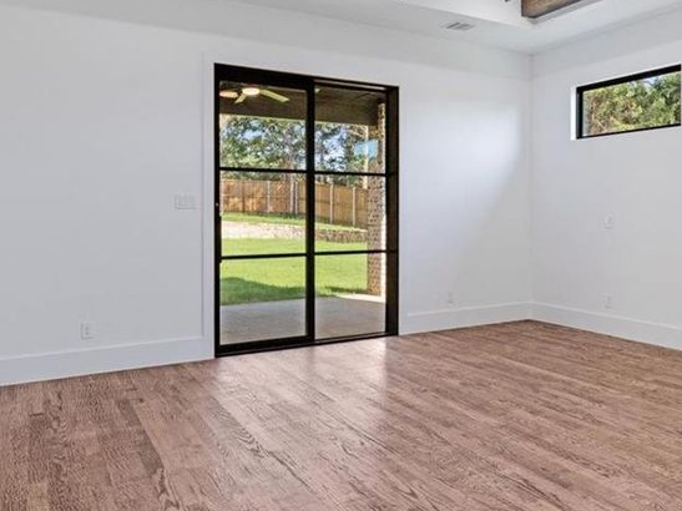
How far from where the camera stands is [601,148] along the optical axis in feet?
19.3

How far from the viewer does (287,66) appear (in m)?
5.09

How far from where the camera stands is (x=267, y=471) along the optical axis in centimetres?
277

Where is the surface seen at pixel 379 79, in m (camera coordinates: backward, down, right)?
(-5.60, -1.79, 0.39)

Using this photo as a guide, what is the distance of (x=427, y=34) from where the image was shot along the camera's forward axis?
5.76 meters

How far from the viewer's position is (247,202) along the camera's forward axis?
5.08 metres

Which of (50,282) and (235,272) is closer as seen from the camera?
(50,282)

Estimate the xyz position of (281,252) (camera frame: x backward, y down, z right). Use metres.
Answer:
(-5.26, -0.04, -0.56)

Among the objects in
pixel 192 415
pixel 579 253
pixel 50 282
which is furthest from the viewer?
pixel 579 253

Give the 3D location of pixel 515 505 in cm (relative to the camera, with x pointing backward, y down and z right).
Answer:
(-245, 104, 73)

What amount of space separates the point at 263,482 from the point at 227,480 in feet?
0.56

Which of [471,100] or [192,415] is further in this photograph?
[471,100]

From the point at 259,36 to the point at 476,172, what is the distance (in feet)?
9.25

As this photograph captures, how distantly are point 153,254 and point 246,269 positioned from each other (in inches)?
33.2

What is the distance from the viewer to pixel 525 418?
3.47 m

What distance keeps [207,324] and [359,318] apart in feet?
5.47

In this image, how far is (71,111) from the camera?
424cm

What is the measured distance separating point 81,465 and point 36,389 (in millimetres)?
1480

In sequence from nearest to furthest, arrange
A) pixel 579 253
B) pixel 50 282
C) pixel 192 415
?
pixel 192 415 < pixel 50 282 < pixel 579 253

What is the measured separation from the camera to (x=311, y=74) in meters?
5.22

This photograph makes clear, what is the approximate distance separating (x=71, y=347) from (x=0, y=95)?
1.92 m

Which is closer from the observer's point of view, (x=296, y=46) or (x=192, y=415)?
(x=192, y=415)

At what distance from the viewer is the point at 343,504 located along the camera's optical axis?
8.06 feet
